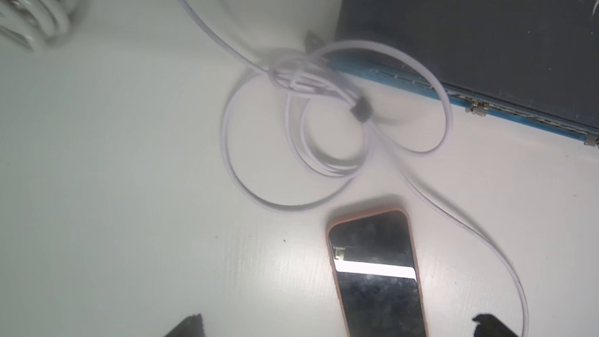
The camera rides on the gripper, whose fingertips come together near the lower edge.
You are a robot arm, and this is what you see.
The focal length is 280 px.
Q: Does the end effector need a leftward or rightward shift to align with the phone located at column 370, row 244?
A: Right
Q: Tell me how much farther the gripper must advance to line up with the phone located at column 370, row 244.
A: Roughly 12.6 centimeters
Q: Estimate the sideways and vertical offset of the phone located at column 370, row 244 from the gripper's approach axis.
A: 2.8 centimeters to the right and 7.7 centimeters down
